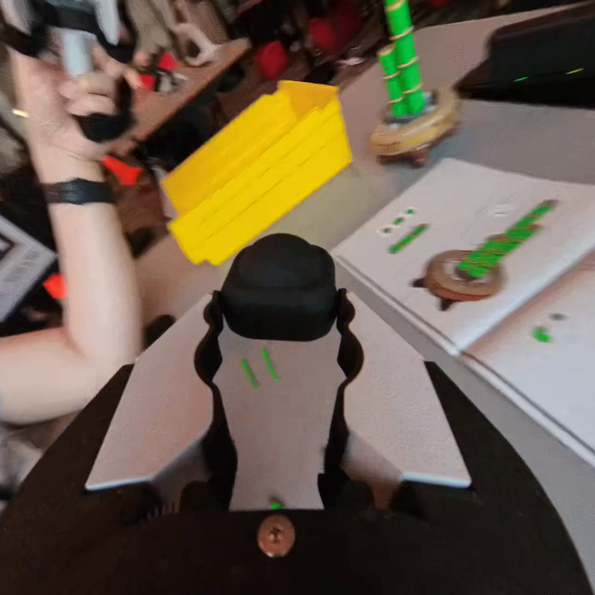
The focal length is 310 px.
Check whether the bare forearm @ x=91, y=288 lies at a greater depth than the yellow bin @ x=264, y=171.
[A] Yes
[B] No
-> B
